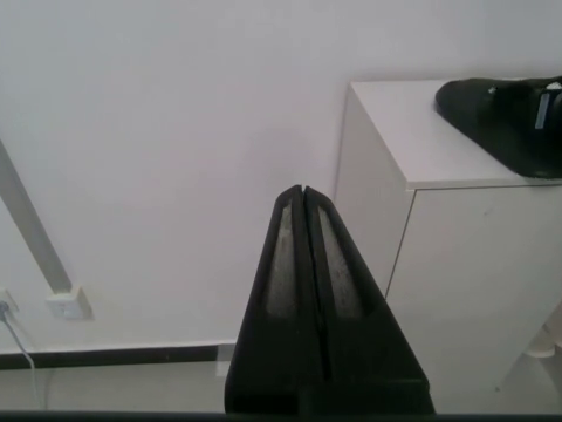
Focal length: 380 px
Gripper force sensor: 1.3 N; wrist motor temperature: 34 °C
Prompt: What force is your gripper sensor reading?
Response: 1.3 N

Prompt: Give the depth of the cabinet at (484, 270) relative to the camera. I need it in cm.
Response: 41.6

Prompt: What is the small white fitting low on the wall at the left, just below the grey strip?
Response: It is an electrical wall socket.

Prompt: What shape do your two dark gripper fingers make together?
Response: A taper, narrowing towards the tip

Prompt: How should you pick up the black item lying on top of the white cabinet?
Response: Pinch a raised part gently and lift slowly

